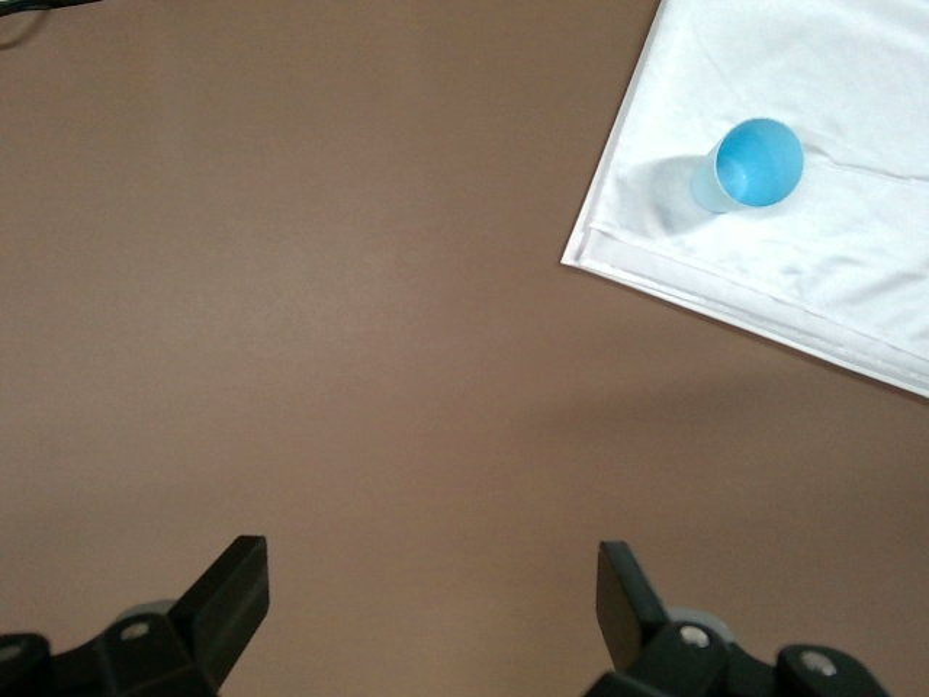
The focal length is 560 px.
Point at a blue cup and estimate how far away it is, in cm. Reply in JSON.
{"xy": [752, 167], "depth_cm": 54.2}
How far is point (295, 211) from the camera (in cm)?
57.5
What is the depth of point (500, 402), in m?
0.586
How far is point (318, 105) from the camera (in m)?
0.565
